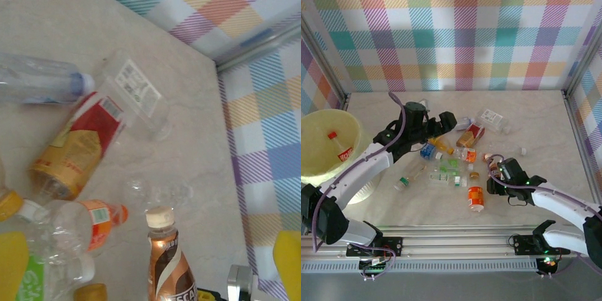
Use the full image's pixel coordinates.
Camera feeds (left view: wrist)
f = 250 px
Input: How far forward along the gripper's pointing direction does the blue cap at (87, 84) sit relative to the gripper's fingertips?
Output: 11.0 inches
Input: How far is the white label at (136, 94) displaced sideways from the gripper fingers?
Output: 0.7 inches left
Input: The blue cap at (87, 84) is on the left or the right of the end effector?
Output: left
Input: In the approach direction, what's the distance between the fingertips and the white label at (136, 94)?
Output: 13.0 inches
